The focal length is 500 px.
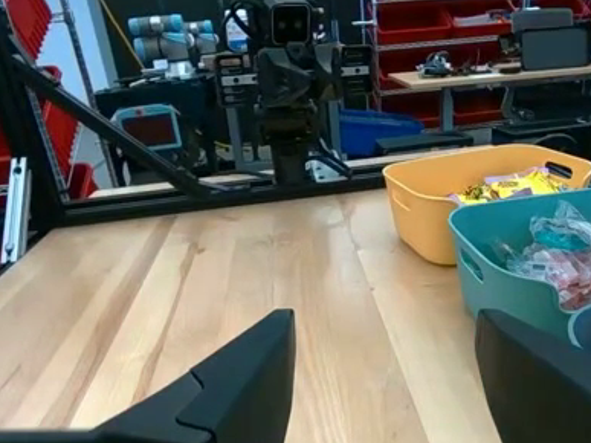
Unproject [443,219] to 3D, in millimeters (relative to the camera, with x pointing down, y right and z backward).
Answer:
(-2, 142, -460)

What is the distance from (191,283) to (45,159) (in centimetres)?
34.1

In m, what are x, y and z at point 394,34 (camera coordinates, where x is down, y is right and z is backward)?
(-1.173, 0.630, -3.101)

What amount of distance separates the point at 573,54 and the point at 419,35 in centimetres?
92.3

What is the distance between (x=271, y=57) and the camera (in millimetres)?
538

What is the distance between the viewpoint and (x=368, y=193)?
0.749 metres

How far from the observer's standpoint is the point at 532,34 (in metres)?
2.559

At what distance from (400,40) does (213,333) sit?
303.1cm

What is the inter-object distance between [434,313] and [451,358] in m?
0.062

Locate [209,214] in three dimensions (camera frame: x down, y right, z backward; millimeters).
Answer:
(-9, -122, -734)

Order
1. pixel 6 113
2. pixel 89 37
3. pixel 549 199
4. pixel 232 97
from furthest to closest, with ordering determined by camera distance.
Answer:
pixel 89 37
pixel 6 113
pixel 232 97
pixel 549 199

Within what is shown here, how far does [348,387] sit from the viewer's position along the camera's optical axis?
344 millimetres

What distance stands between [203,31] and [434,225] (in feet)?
8.951

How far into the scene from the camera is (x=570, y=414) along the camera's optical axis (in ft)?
0.217

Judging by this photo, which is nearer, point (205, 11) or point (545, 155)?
point (545, 155)

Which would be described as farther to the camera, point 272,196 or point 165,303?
point 272,196

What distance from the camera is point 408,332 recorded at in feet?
1.304

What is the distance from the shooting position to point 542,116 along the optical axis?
273.8 cm

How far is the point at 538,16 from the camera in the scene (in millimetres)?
2545

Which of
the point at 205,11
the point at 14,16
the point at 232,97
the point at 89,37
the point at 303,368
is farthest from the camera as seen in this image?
the point at 205,11

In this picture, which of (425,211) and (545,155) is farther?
(545,155)

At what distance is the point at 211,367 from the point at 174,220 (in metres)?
0.672

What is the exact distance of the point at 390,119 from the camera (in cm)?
256.8
